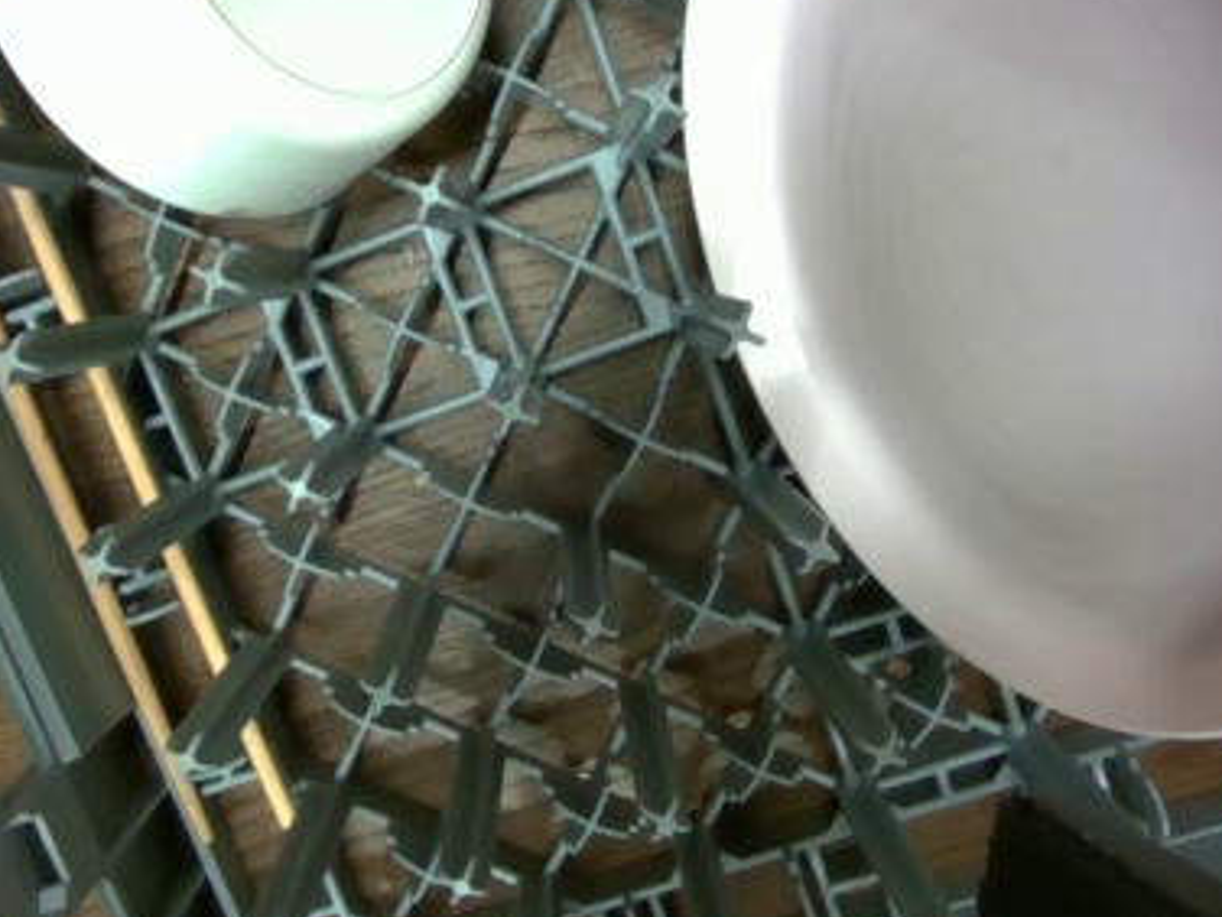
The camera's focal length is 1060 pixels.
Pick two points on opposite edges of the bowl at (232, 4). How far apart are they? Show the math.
Physical size ≈ 10.1 cm
Opposite edges: (1, 45), (479, 45)
Size in the image = 479 - 1 = 478 px
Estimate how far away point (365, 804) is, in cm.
34.6
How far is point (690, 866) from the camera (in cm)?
32.6
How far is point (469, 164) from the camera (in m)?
0.308
